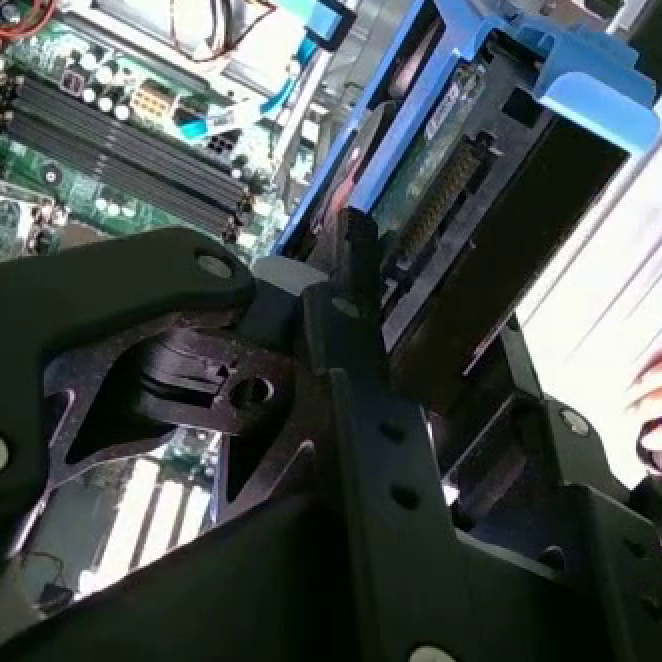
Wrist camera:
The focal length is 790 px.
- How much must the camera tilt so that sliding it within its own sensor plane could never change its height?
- 31°
